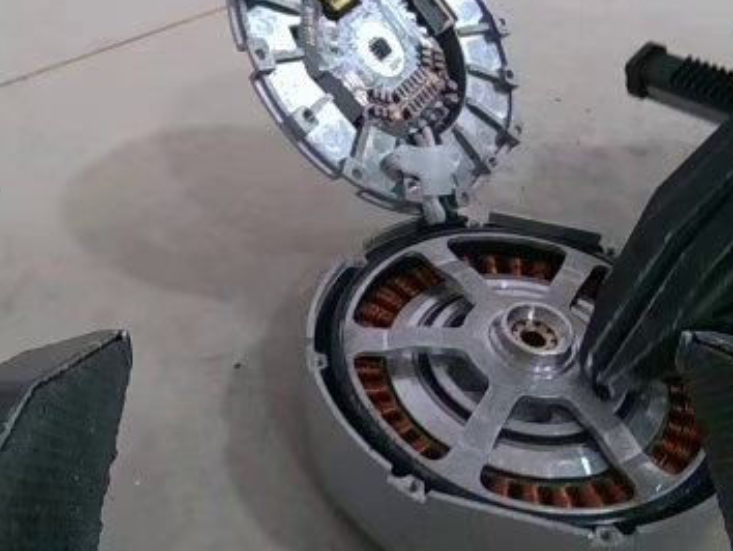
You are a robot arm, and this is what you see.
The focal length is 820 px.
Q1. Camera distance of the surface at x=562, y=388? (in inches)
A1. 6.5 inches

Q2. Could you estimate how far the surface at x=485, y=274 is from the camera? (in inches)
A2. 7.6 inches

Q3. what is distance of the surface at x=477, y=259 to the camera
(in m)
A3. 0.199 meters

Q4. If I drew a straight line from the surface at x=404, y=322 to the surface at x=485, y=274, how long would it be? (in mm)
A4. 27 millimeters

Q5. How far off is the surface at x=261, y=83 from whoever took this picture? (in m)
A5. 0.180 meters

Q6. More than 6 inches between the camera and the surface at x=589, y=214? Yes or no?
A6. Yes

